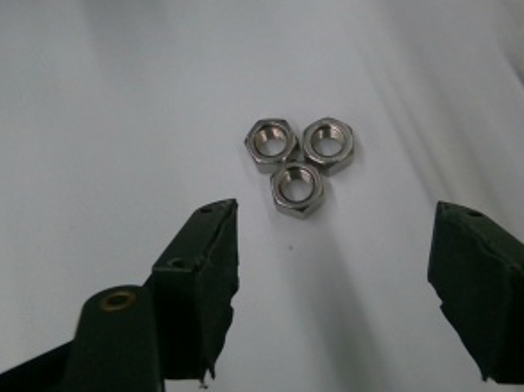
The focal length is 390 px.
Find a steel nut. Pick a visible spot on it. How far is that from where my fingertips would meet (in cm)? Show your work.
Where the fingertips would meet: at (327, 221), depth ≈ 11.2 cm
Steel nut: at (326, 129), depth ≈ 16.9 cm
Forward = object depth - fingertip depth = 16.9 - 11.2 = 5.7 cm
Right of the fingertips ≈ 0.4 cm
Down from the fingertips ≈ -3.6 cm
Straight-line distance = √(forward² + right² + down²) = √(5.7² + 0.4² + (-3.6)²) = 6.8 cm
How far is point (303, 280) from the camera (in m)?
0.159
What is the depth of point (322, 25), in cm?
19.7
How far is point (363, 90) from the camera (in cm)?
18.4
